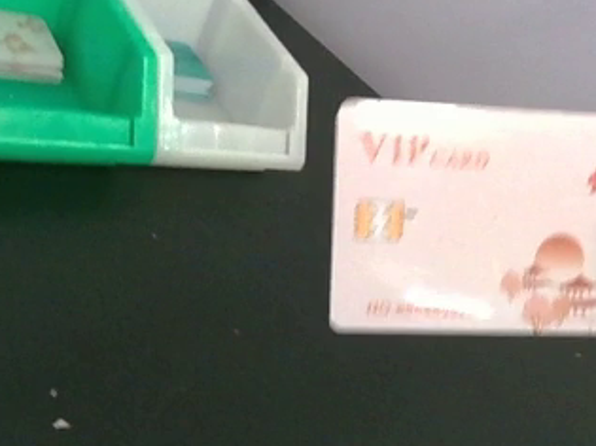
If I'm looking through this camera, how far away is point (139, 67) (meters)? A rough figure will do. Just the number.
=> 0.48
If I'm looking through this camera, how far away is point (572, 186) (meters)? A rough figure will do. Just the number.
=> 0.18
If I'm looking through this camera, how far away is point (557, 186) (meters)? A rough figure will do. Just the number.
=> 0.18
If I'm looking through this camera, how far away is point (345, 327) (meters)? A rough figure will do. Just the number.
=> 0.18
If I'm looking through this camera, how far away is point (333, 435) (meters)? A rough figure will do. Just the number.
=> 0.40
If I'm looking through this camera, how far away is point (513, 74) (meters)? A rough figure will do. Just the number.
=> 0.75
